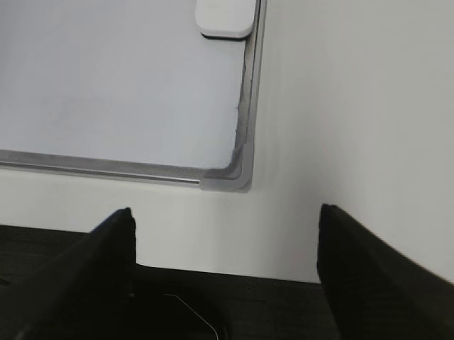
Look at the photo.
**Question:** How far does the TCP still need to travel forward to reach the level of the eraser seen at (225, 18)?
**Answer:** 312 millimetres.

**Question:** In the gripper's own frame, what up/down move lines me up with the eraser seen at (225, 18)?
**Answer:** Up: 54 millimetres.

